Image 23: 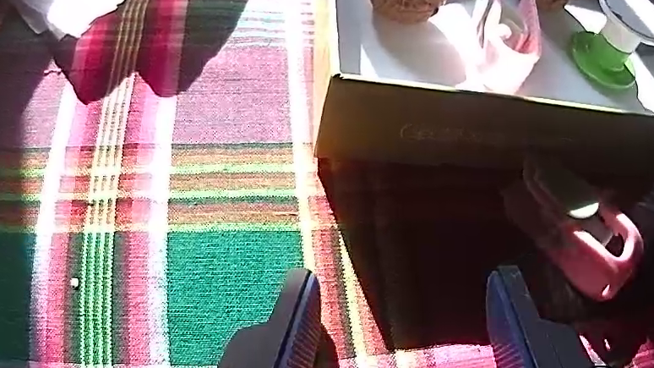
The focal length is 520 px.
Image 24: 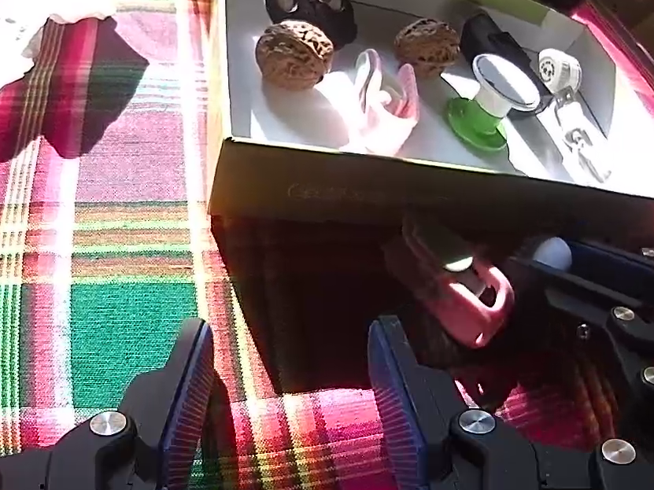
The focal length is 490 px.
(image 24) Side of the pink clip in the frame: right.
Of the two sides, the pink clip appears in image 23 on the right.
